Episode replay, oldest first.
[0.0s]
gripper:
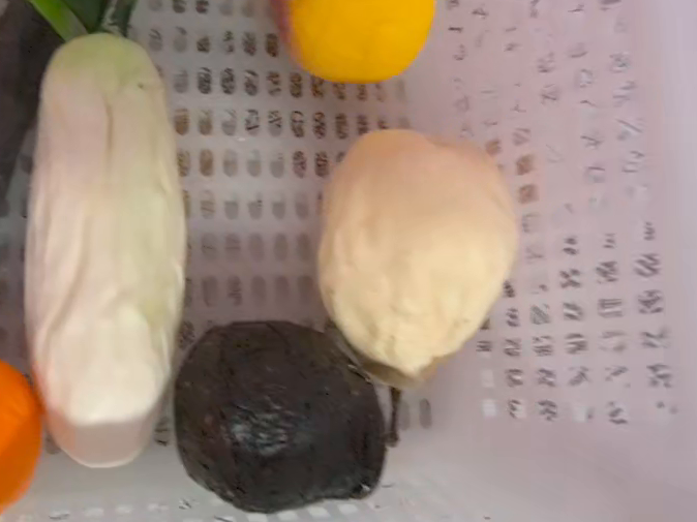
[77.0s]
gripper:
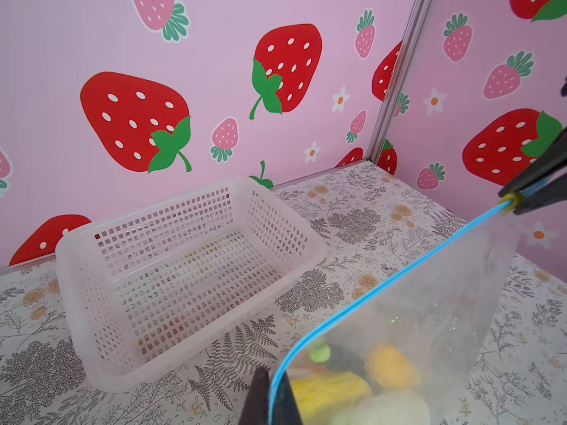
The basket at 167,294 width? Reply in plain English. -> Around 0.357 meters across.
